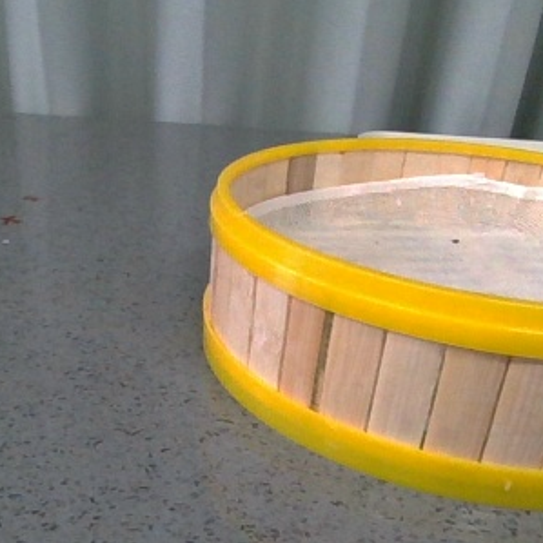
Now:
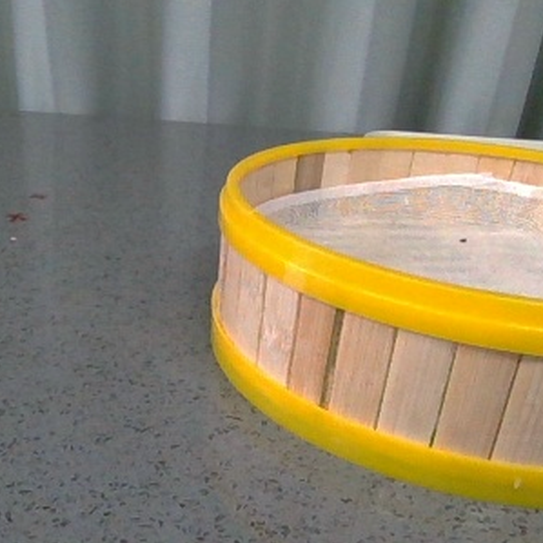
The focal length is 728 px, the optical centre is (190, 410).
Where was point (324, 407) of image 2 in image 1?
[314, 410]
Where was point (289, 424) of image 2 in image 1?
[280, 426]
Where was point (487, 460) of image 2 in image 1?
[477, 462]
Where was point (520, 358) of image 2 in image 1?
[509, 360]
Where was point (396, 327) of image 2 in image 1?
[386, 330]
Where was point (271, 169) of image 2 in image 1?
[263, 171]
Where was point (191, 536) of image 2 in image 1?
[181, 540]
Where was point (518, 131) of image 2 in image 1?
[512, 131]
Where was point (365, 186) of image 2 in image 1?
[358, 187]
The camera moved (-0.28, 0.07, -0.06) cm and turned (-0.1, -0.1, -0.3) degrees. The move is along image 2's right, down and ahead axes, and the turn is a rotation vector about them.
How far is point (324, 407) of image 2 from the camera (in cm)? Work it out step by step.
Same point in image 1: (314, 410)
Lens distortion: small
Without the rotation = (314, 410) rotated by (0.1, 0.1, 0.3) degrees = (315, 409)
Shift in x = 315 − 324 = -9 px, too small to triangulate
Depth ≈ 24.5 cm
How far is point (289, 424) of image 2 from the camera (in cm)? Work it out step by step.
Same point in image 1: (280, 426)
Lens distortion: small
Without the rotation = (280, 426) rotated by (0.1, 0.1, 0.3) degrees = (281, 425)
Shift in x = 281 − 289 = -8 px, too small to triangulate
Depth ≈ 25.6 cm
